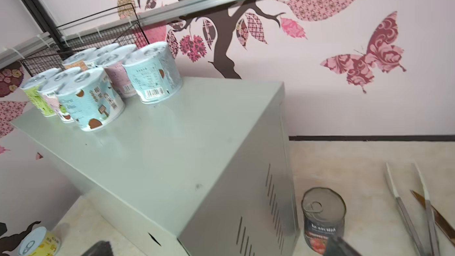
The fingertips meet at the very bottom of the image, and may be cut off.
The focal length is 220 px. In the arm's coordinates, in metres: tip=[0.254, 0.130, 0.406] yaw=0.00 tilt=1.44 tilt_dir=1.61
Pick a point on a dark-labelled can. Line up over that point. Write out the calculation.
Dark-labelled can: at (323, 220)
Where the gripper would land: below the image
Gap right in the image ≈ 0.110 m
Gap up in the image ≈ 0.173 m
Image right, in the arm's axes = (cos(yaw), sin(yaw)) = (cos(0.00), sin(0.00)) = (1.000, 0.000)
Image up, in the arm's axes = (-sin(yaw), cos(yaw)) = (0.000, 1.000)
Move = gap right × image right + gap up × image up = 0.110 × (1.000, 0.000) + 0.173 × (0.000, 1.000) = (0.110, 0.173) m
Target = tip + move = (0.254, 0.130) + (0.110, 0.173) = (0.364, 0.303) m
Length of the move = √(0.110² + 0.173²) = 0.205 m
Lined up before the move (within 0.02 m)? 0.205 ≥ 0.02, so no
